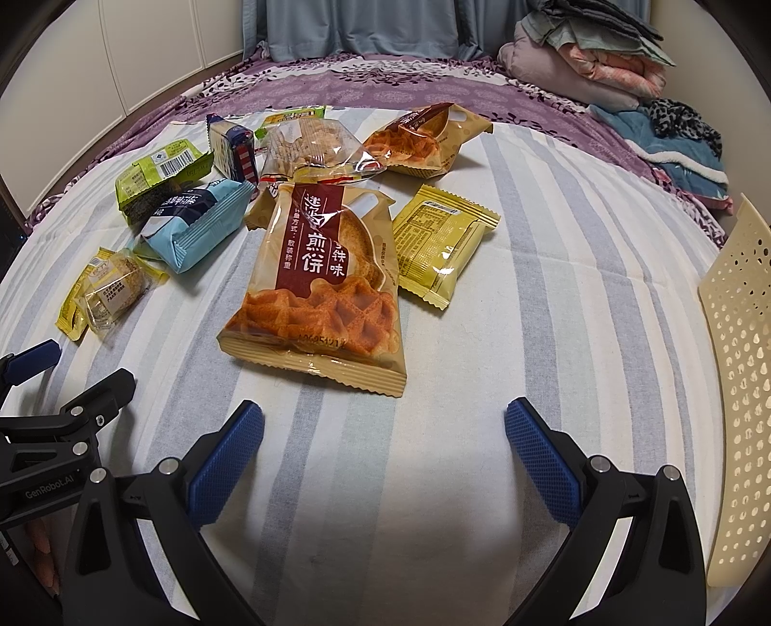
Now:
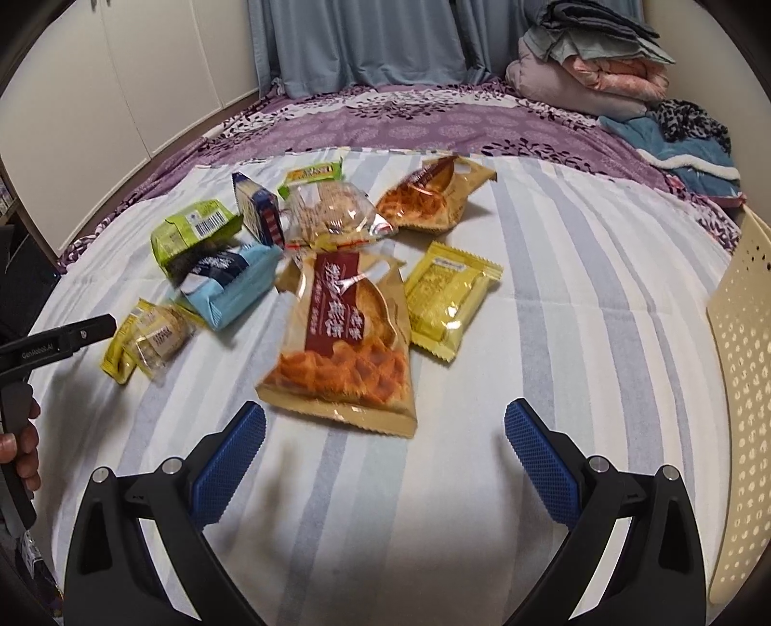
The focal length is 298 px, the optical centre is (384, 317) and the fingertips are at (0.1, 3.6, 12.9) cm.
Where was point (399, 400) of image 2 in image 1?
[386, 351]
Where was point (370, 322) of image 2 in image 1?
[355, 260]
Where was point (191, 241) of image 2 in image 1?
[154, 181]
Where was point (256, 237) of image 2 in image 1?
[227, 176]
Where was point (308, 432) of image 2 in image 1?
[277, 389]
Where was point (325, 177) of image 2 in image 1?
[307, 118]
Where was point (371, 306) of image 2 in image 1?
[356, 242]
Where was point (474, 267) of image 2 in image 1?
[468, 213]
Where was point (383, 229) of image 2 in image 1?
[369, 166]
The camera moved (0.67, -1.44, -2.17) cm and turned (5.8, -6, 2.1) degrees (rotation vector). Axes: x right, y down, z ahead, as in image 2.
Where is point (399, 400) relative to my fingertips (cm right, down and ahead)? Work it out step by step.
Match in image 1: (386, 351)
Lens distortion: small
Without the rotation = (386, 351) rotated by (-5.8, 6, -2.1) degrees = (420, 382)
Shift in x = 420 - 399 = 21 px
Pixels from centre = 420 - 384 = 36 px
Depth = (focal length × move right - pixels from centre × move ahead) / shift = (298 × 0.67 - 36 × (-2.17)) / 21 = (199.66 - (-78.12)) / 21 = 277.78 / 21 = 13.2 cm
Right of the camera = (x - centre x) × depth / focal length = (399 - 384) × 13.2 / 298 = 0.7 cm
Down from the camera = (y - centre y) × depth / focal length = (400 - 317) × 13.2 / 298 = 3.7 cm
Offset = (right, down, depth) - fingertips = (0.7, 3.7, 13.2) - (0.1, 3.6, 12.9) = (0.6, 0.1, 0.3) cm
Is that point where the fingertips would close? yes
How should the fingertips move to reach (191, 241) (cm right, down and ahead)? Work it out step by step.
Match in image 1: (154, 181)
Lens distortion: too large to triangulate
Depth ≈ 20.3 cm
Right of the camera ≈ -16.1 cm
Down from the camera ≈ -6.4 cm
Offset = (right, down, depth) - fingertips = (-16.1, -6.4, 20.3) - (0.1, 3.6, 12.9) = (-16.2, -10.0, 7.4) cm
Is that point where the fingertips would close? no
